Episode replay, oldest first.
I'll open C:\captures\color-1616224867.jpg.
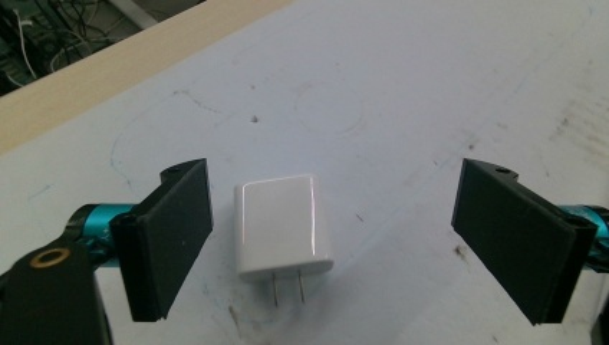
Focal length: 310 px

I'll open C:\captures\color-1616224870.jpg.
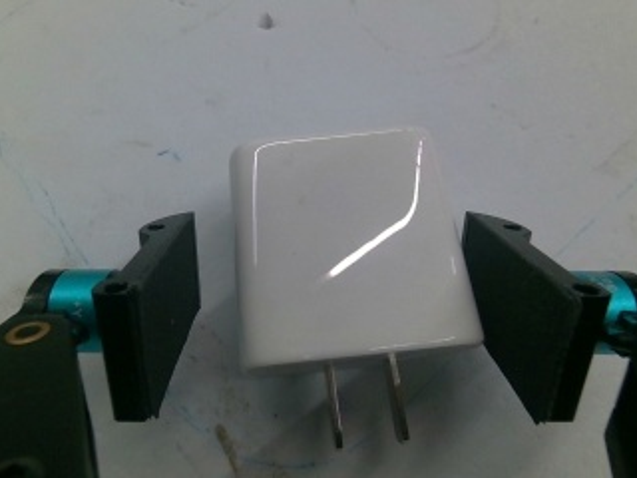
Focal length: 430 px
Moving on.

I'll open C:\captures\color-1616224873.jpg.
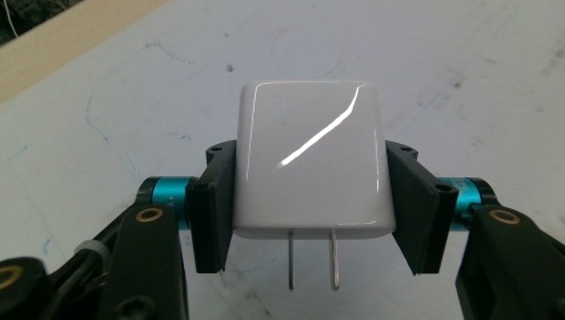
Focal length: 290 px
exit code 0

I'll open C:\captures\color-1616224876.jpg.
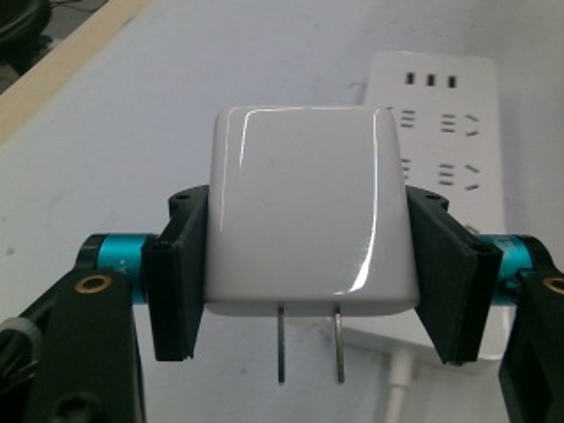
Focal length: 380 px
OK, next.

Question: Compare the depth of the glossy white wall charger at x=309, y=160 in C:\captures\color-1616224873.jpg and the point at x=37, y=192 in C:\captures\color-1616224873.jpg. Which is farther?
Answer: point at x=37, y=192 in C:\captures\color-1616224873.jpg

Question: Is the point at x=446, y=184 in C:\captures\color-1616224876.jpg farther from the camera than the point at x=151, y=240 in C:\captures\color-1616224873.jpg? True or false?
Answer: true

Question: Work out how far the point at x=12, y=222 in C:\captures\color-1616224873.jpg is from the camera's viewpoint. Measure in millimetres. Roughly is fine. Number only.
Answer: 177

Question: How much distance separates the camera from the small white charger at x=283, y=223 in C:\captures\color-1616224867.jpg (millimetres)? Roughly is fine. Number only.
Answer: 152

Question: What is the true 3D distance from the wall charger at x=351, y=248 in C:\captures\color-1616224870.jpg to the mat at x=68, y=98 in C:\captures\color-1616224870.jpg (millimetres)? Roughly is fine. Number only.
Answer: 105

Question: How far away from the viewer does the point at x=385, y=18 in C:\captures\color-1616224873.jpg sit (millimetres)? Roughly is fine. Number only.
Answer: 239

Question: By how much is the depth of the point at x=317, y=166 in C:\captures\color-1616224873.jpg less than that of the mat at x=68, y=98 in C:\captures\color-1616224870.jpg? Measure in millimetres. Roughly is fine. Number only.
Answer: 34

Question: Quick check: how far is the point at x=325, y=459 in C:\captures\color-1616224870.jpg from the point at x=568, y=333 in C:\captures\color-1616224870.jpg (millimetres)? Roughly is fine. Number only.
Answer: 57

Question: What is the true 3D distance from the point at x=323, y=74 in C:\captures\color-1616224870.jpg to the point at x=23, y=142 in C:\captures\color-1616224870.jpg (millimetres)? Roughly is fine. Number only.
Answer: 92

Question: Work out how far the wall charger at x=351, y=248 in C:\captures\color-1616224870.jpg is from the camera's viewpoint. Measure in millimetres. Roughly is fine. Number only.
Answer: 78

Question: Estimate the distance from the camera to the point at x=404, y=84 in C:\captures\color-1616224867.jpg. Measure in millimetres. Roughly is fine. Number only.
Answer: 239

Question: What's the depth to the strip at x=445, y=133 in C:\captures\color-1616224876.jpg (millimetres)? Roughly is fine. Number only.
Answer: 246

